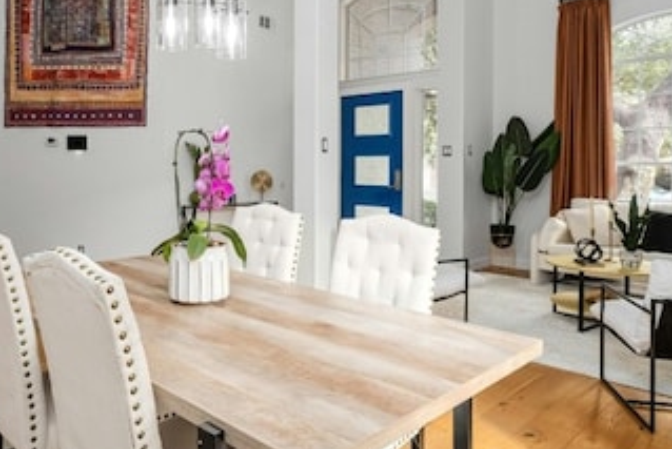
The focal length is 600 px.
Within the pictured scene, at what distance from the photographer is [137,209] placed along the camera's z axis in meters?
5.87

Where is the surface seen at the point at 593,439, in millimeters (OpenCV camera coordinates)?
(1004, 854, 2665)

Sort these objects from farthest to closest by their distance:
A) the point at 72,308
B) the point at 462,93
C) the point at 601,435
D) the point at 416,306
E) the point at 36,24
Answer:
the point at 462,93 → the point at 36,24 → the point at 601,435 → the point at 416,306 → the point at 72,308

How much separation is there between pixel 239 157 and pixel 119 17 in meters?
2.01

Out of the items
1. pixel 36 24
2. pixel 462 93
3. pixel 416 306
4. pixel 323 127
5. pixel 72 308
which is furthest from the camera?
pixel 462 93

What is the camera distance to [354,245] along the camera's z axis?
228 centimetres

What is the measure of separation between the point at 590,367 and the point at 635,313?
62cm

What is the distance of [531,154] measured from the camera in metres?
6.01

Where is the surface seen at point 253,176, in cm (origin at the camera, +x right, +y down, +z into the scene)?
(-98, -57, 688)

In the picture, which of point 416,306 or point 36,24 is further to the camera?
point 36,24

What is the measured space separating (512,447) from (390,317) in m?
1.11

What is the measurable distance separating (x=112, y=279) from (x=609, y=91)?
217 inches

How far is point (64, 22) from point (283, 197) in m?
3.20

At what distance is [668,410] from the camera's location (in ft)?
9.77

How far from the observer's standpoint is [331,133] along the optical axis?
3.94 m

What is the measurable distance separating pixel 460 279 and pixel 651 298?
136cm

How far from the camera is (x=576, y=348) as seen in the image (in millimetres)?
3810

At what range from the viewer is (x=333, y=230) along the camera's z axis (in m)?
4.07

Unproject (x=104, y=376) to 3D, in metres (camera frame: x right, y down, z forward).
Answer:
(-0.43, 0.28, 1.06)

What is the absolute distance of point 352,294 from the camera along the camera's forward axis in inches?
89.8

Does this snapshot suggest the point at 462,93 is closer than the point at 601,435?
No

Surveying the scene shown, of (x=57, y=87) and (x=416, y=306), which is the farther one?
(x=57, y=87)

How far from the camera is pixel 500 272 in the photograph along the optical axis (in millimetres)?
6176
